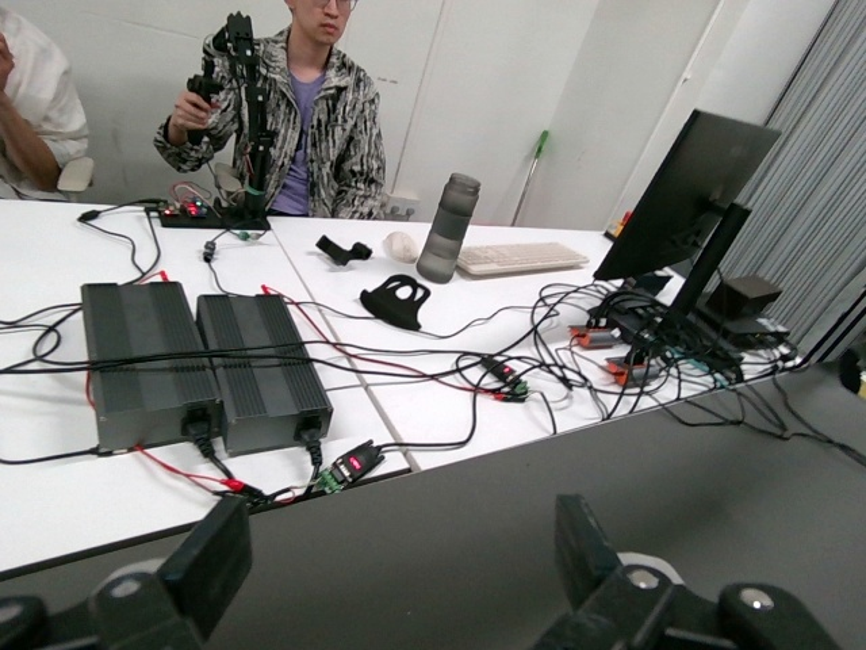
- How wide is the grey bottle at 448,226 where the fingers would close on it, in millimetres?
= 67
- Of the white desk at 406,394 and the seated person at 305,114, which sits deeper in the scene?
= seated person
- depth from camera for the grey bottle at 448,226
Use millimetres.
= 1024
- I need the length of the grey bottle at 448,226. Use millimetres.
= 220
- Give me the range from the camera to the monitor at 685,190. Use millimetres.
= 928
